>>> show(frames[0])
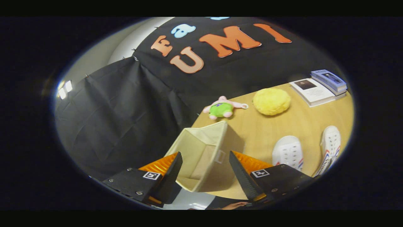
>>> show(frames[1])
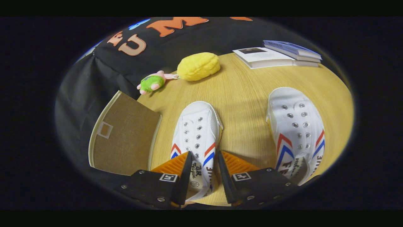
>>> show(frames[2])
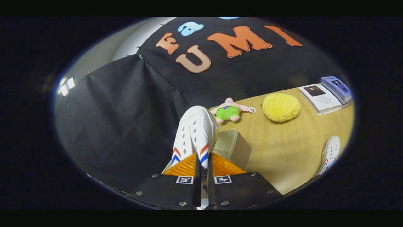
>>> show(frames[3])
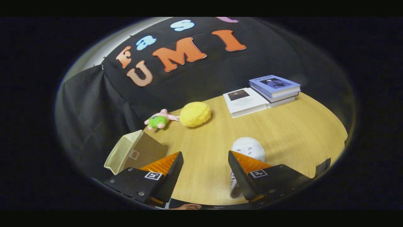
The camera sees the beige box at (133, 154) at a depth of 23 cm.
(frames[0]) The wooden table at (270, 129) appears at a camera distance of 31 cm.
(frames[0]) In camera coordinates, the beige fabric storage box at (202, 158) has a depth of 38 cm.
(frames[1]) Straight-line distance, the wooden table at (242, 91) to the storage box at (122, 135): 28 cm.
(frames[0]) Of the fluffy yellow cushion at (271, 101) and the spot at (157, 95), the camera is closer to the fluffy yellow cushion at (271, 101).
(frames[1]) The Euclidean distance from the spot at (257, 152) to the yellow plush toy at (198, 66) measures 26 cm.
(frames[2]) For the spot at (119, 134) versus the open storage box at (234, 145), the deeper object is the spot at (119, 134).
